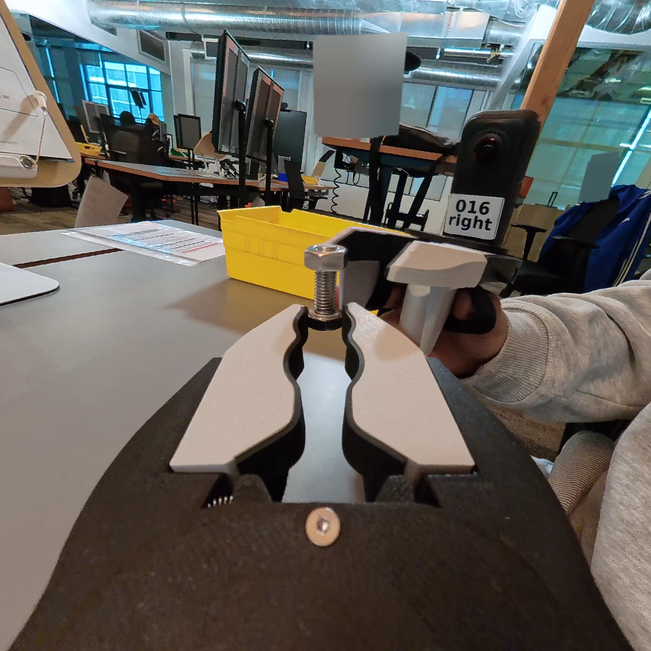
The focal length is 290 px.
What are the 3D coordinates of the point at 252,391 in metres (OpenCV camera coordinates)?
(-0.021, 0.019, 0.082)

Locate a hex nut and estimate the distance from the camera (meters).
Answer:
[324, 255], 0.115 meters

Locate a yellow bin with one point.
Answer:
[267,246]

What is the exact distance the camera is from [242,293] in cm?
44.1

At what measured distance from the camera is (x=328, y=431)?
0.748ft

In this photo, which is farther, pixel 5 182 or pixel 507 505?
pixel 5 182

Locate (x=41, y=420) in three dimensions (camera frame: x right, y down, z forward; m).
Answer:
(-0.195, 0.065, 0.198)

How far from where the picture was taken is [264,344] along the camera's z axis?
10.1cm

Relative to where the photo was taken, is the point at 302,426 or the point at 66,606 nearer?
the point at 66,606

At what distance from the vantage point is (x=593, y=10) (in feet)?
8.313

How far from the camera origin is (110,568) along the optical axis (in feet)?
0.157

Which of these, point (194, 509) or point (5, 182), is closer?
point (194, 509)

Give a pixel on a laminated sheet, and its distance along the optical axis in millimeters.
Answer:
(152, 239), 619 millimeters

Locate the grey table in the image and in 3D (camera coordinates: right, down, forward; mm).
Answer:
(96, 358), at (-208, 30, 263)

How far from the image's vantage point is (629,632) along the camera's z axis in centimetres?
13.6

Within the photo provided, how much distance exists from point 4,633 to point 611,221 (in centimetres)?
253.1

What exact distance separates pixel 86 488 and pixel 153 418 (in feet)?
0.476

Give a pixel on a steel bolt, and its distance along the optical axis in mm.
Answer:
(324,290), 125 mm

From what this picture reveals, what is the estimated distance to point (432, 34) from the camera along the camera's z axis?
3.770m

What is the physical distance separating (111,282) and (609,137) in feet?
22.521

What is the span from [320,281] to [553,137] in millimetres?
6689

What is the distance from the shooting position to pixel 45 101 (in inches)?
12.79
